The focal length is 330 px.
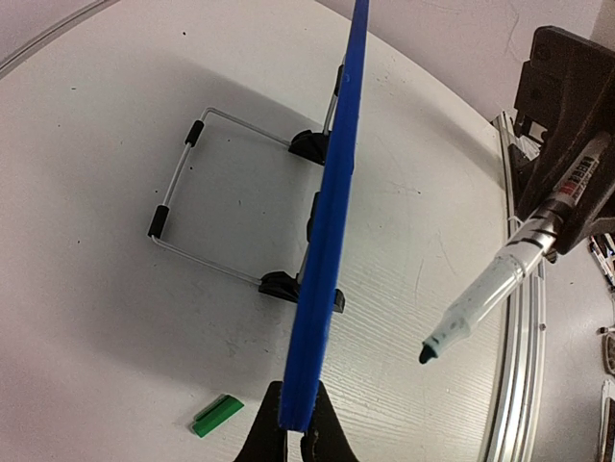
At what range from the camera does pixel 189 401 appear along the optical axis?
21.0 cm

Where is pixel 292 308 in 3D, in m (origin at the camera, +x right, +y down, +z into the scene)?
(-0.006, 0.071, 0.275)

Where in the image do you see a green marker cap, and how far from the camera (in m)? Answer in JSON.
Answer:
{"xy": [216, 414], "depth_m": 0.210}

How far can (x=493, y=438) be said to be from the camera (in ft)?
0.926

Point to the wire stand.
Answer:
(159, 221)

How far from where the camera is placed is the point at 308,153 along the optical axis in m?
0.344

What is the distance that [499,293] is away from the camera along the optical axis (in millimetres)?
63

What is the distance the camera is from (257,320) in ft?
0.847

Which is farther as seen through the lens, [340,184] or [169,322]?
[169,322]

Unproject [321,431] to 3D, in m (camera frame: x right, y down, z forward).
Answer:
(0.005, 0.047, 0.064)

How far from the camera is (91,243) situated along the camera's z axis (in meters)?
0.230

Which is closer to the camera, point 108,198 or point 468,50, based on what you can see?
point 108,198

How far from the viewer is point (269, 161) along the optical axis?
33.1 centimetres

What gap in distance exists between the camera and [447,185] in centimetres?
43.4

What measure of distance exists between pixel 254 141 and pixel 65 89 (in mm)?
225

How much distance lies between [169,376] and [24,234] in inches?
6.69

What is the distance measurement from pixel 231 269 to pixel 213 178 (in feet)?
0.295

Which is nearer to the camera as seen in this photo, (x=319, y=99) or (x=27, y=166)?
(x=27, y=166)

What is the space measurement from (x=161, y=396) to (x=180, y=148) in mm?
221
